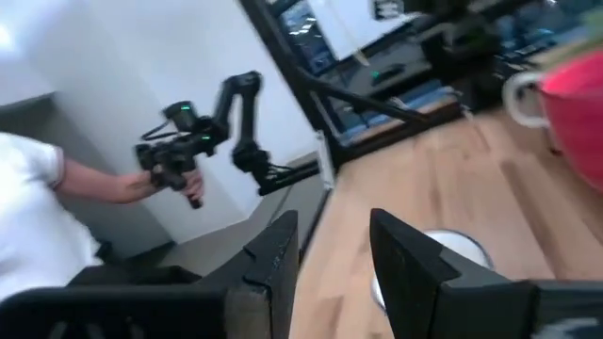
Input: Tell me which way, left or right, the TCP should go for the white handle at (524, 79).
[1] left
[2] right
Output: 2
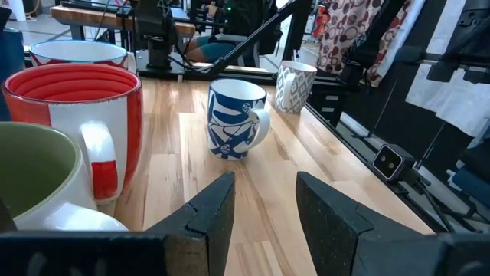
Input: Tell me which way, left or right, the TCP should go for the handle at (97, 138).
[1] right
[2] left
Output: 2
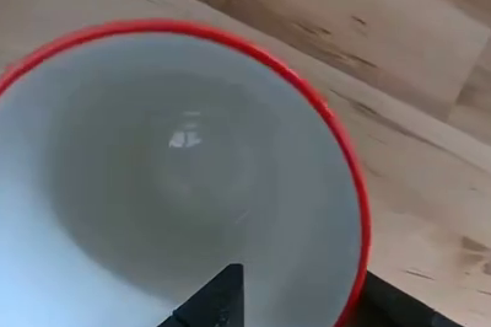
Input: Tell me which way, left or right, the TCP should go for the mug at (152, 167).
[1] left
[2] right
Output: 1
